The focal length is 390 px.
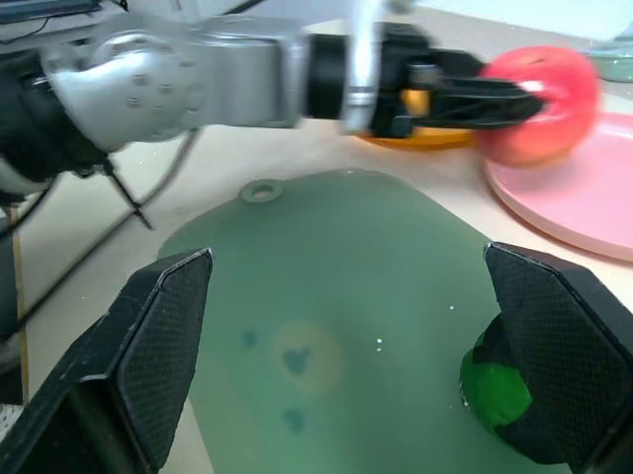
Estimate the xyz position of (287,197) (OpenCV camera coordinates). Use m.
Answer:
(-0.020, -0.031, 0.318)

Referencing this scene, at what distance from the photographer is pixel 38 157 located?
0.197m

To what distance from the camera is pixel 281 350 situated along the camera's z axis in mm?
211

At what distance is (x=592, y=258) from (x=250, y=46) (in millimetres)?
244

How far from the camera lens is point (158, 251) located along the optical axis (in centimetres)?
28.0

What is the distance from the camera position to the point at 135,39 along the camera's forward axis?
18.3 centimetres

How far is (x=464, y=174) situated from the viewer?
331 millimetres

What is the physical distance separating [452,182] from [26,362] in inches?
12.72

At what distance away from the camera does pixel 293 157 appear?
374 millimetres

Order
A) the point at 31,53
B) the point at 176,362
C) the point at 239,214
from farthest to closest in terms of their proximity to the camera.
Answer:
the point at 239,214 → the point at 31,53 → the point at 176,362

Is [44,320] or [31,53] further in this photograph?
[44,320]

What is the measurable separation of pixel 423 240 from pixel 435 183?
0.079m

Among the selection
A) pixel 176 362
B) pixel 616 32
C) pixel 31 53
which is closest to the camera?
pixel 176 362

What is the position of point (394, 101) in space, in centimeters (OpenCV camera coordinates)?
(4.7, -7.7, 22.3)

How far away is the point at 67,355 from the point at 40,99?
175 millimetres

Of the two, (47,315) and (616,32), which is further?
(616,32)

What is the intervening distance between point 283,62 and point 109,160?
11.6 cm

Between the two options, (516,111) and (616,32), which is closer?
(516,111)

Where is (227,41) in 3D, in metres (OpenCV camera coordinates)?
(-0.041, -0.097, 0.193)

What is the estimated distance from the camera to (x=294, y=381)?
197 millimetres

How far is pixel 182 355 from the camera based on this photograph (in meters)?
0.078

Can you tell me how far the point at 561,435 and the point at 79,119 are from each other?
0.222 m

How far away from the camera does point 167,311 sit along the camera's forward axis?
7.1 cm
